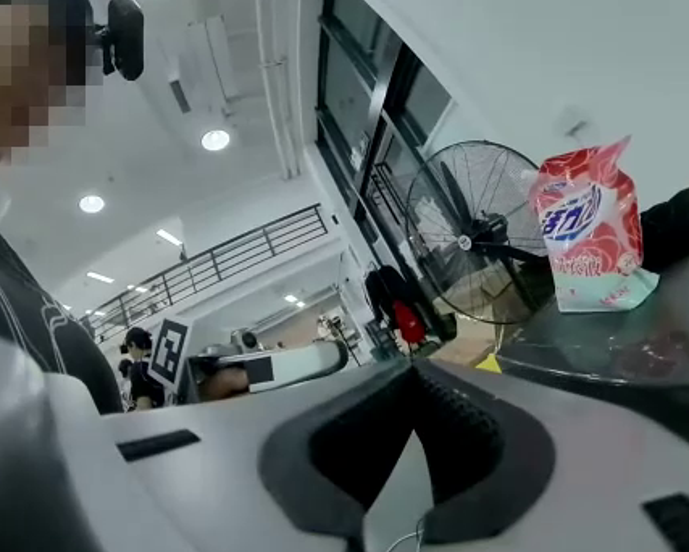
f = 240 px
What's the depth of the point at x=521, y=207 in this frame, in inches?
27.4 in
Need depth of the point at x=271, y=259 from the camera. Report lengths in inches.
212.5 in
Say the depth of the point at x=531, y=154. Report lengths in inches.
28.6 in
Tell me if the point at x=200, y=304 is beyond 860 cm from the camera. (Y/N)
N
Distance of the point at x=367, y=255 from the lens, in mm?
4417 mm
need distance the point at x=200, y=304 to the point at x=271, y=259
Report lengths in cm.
185.9 cm
